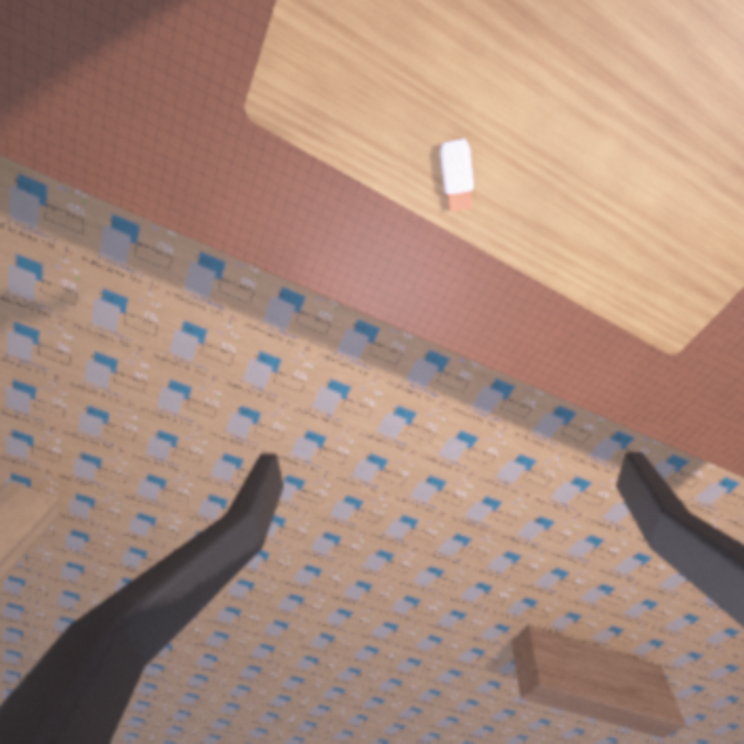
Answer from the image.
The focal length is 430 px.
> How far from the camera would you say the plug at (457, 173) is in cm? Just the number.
34.9
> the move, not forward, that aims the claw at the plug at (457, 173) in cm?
right by 2.5 and up by 4.4
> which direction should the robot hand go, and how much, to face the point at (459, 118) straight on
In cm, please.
right by 2.6 and up by 8.3
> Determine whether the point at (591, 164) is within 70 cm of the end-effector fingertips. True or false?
true
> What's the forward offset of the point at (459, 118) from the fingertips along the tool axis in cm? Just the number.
29.5
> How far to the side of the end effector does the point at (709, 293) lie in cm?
right by 26.9
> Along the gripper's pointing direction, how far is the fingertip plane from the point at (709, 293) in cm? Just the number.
28.9
